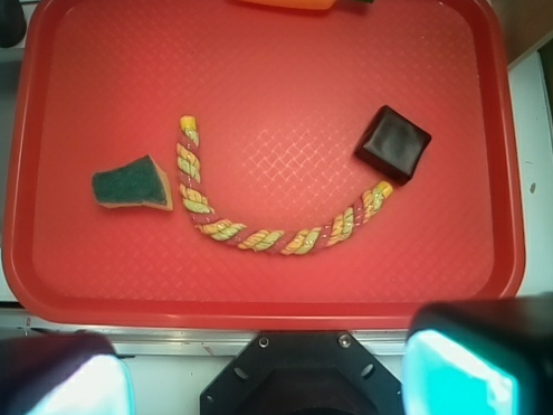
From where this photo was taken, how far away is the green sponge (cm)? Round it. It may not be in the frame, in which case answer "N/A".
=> About 26 cm
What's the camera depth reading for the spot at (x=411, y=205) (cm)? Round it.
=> About 30 cm
